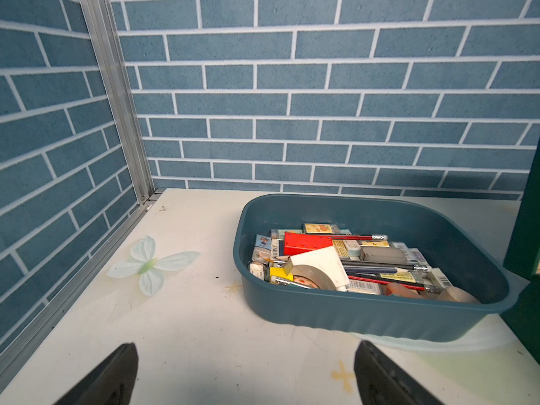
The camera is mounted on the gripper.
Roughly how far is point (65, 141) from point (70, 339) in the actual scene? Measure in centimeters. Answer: 26.1 centimeters
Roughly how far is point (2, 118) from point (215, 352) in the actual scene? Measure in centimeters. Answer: 33.8 centimeters
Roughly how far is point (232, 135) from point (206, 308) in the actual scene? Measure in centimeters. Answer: 29.2 centimeters
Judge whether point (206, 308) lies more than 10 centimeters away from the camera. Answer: yes
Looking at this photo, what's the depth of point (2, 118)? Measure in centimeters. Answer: 23.0 centimeters
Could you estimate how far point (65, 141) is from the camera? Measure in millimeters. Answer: 309 millimeters
